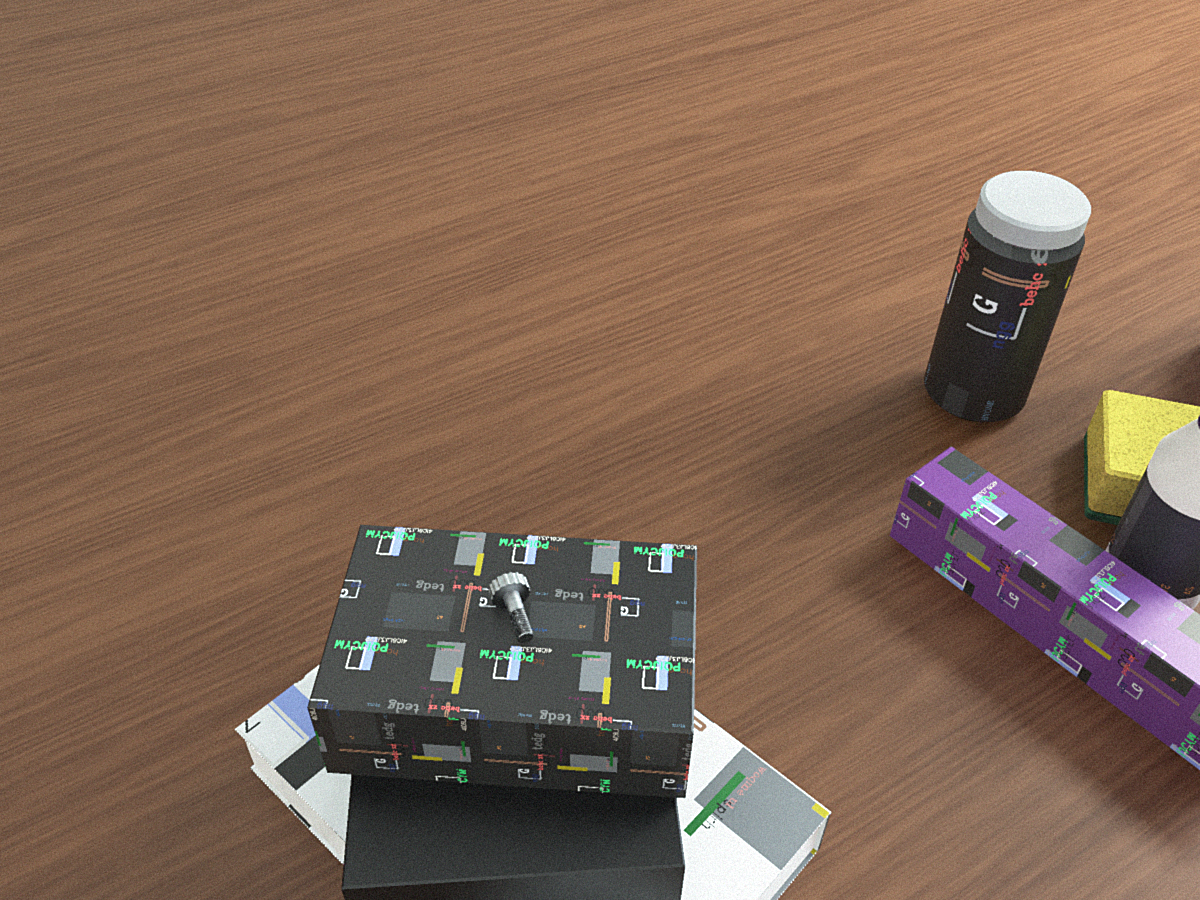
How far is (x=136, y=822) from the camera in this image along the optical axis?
50.0 centimetres

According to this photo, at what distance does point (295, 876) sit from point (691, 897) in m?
0.167

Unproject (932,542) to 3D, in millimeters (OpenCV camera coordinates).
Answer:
(171, 48, 594)

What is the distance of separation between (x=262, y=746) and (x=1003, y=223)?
17.19 inches

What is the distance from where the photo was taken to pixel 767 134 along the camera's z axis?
0.914 m

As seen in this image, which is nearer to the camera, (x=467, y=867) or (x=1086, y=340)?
(x=467, y=867)

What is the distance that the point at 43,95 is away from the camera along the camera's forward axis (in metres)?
0.946

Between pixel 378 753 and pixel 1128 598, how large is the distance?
0.348 m

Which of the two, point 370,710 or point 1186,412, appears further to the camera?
point 1186,412

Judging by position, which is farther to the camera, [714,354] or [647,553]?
[714,354]

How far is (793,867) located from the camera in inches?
18.97

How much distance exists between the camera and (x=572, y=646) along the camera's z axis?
40.9 centimetres

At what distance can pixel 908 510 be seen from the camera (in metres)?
0.598

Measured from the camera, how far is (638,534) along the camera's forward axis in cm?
61.9

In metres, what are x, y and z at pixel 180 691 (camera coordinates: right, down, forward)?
(-0.198, 0.114, 0.547)

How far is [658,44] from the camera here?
102.1 centimetres

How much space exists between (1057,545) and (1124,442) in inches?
3.92

